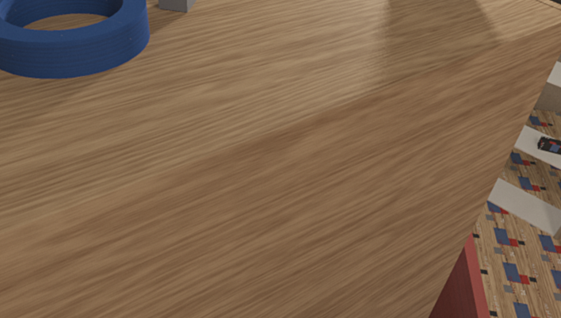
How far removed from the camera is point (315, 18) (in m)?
0.37

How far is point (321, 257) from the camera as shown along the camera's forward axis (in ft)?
1.26

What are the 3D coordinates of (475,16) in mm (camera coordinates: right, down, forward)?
(157, -115, 394)

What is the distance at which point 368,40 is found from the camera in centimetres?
34.8

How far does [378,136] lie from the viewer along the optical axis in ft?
1.08

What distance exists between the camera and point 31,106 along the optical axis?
0.857 feet

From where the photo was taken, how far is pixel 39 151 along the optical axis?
23.5cm

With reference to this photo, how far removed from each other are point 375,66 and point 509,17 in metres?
0.15

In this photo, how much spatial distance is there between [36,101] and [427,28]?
27.7 cm

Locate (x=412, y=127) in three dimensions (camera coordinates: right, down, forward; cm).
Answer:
(9.5, -2.3, 35.0)

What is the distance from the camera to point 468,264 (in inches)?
34.68

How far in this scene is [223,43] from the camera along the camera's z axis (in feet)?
1.09

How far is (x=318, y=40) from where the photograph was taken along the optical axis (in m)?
0.34

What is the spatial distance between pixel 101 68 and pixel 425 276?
1.479 ft

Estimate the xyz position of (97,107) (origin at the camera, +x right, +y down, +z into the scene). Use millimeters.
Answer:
(-102, -29, 265)
